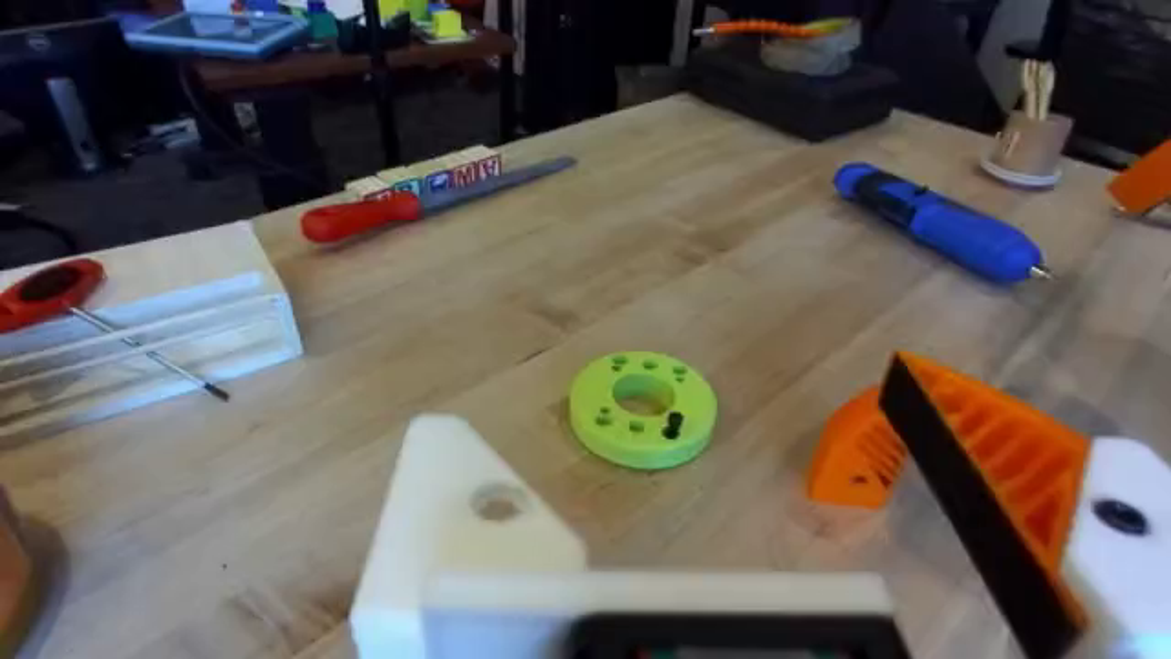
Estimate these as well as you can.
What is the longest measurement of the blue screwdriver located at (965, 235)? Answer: ~0.206m
